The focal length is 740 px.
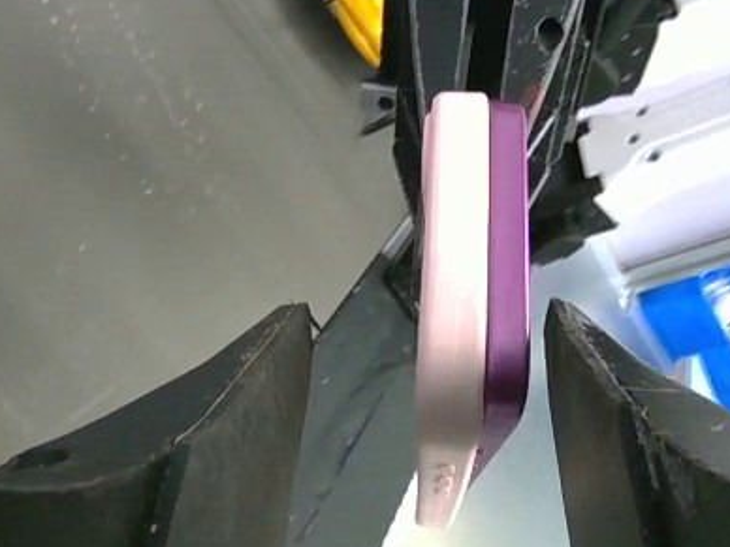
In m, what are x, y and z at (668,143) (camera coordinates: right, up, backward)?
(0.199, 0.085, -0.464)

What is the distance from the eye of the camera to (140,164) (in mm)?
411

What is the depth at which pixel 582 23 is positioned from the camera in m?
0.237

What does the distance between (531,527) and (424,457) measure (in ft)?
1.654

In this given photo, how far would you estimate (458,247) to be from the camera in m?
0.134

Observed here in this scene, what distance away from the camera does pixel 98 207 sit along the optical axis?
1.259 ft

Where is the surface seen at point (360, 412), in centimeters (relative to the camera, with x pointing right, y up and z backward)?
(-0.2, -9.0, -48.5)

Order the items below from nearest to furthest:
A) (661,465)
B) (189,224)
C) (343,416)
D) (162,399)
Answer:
(661,465), (162,399), (189,224), (343,416)

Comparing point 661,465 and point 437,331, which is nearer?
point 661,465

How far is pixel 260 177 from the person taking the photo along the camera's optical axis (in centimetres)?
47.9

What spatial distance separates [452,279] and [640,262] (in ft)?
2.747

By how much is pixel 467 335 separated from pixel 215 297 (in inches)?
12.30

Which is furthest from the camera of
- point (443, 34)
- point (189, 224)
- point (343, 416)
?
point (343, 416)

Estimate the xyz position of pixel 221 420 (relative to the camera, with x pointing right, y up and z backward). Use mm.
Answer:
(-17, -17, -90)

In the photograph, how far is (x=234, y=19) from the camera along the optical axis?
50.3 centimetres

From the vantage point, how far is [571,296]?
0.780 metres

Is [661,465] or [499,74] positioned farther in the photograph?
[499,74]

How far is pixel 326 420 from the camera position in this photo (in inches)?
18.10

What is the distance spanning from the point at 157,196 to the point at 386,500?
23.7 cm

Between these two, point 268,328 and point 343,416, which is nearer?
point 268,328

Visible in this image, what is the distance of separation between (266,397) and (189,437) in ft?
0.091

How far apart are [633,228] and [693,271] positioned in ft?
0.293

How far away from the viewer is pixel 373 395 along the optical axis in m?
0.500
